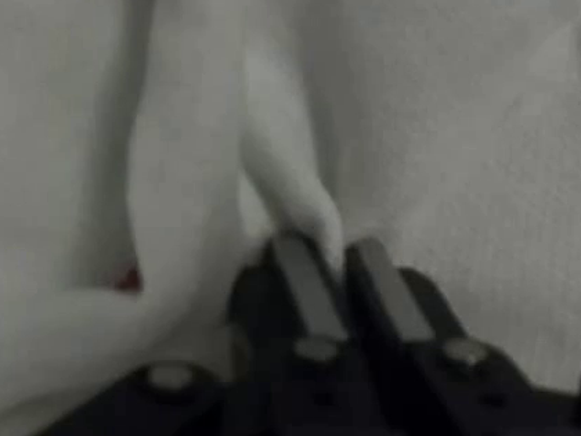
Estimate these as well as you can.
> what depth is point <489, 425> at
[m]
0.12 m.
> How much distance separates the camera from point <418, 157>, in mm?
164 mm.
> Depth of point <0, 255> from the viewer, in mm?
166 mm.
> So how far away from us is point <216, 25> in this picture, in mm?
154 mm.
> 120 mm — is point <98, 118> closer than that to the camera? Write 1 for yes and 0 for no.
0
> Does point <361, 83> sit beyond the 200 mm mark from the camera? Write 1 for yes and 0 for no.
0
